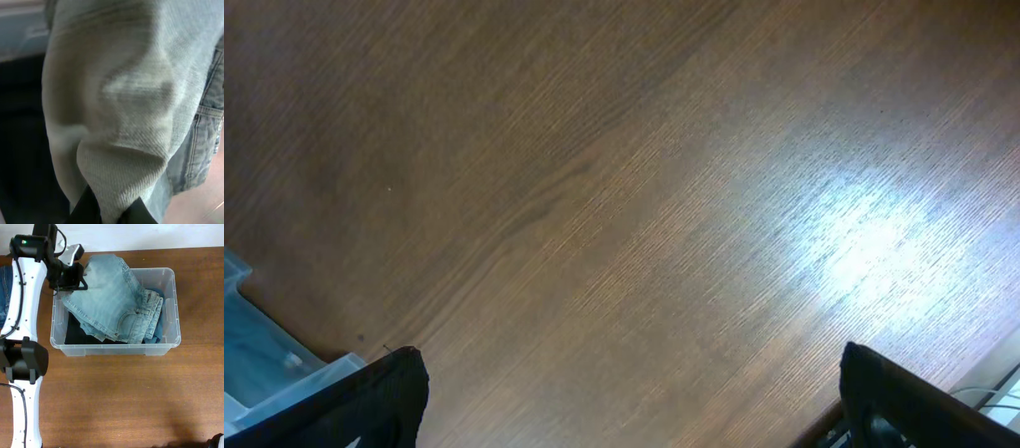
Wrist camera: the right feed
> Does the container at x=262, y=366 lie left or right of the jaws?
Left for the container at x=262, y=366.
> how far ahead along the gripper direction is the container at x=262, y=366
Approx. 18.3 cm.
